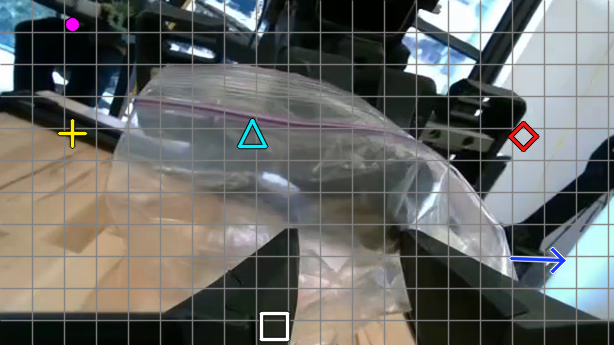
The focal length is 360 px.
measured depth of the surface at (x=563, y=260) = 304 cm.
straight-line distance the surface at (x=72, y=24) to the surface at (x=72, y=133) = 161 cm.
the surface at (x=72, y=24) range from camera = 187 cm.
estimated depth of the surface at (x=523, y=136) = 285 cm.
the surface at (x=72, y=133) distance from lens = 64 cm.
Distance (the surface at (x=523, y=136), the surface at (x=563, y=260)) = 117 cm.
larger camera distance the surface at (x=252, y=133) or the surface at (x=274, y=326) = The surface at (x=252, y=133).
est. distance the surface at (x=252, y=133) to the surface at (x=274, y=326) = 6 cm.
